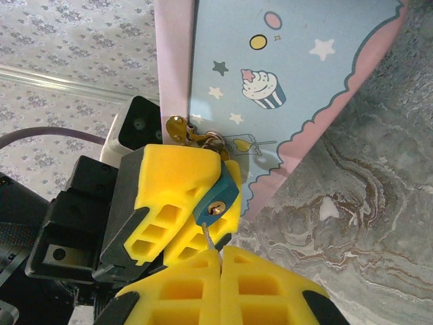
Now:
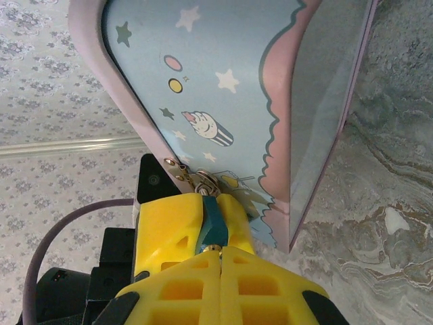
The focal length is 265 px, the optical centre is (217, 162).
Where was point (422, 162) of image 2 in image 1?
[365, 160]
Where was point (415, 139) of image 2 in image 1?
[365, 139]
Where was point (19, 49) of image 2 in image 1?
out of view
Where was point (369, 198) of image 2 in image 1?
[311, 187]
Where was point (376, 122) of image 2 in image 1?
[337, 120]
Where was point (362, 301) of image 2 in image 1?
hidden
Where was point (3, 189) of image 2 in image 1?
out of view
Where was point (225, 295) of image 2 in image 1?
on the gripper
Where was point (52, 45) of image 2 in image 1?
out of view
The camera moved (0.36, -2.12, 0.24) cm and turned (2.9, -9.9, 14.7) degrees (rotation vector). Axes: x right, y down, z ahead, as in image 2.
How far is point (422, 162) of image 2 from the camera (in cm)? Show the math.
Match in image 1: (365, 160)
Lens distortion: small
With the camera's turn undone = (365, 160) rotated by (-2.9, 9.9, -14.7) degrees = (427, 126)
Parallax in y = 126 − 162 = -36 px
Pixels from centre = 126 − 162 = -36 px
Depth = (focal length × move down − pixels from centre × move ahead) / parallax = (265 × (-2.12) − (-36) × 0.24) / (-36) = (-561.8 − (-8.64)) / (-36) = -553.16 / (-36) = 15.4 cm
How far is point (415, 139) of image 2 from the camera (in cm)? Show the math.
Match in image 1: (365, 139)
Lens distortion: small
With the camera's turn undone = (365, 139) rotated by (-2.9, 9.9, -14.7) degrees = (420, 103)
Parallax in y = 103 − 139 = -36 px
Pixels from centre = 103 − 162 = -59 px
Depth = (focal length × move down − pixels from centre × move ahead) / parallax = (265 × (-2.12) − (-59) × 0.24) / (-36) = (-561.8 − (-14.16)) / (-36) = -547.64 / (-36) = 15.2 cm
